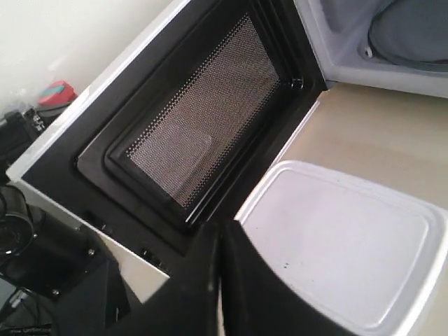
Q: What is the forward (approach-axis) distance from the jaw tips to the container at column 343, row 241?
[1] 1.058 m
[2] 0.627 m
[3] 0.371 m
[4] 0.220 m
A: 4
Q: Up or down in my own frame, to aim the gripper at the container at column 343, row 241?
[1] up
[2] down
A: 2
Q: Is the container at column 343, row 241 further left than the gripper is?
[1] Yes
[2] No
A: 2
